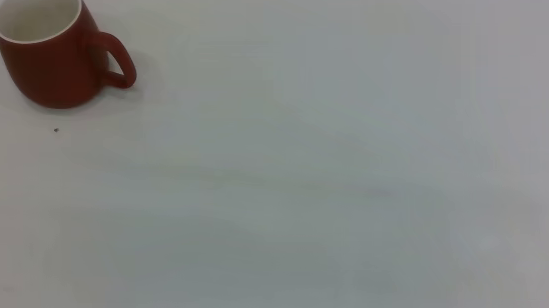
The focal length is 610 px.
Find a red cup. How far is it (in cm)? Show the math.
Location: (48, 50)
Edge pixels: (5, 65), (97, 29)
Span in the image = √((97 − 5)² + (65 − 29)²) = 99 px
Real span ≈ 9.3 cm
Distance from the camera = focal length × real span / span in the image = 610 × 9.3 / 99 = 57.3 cm
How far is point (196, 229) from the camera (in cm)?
53.5
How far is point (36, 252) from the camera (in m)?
0.53
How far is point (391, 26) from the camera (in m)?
0.65
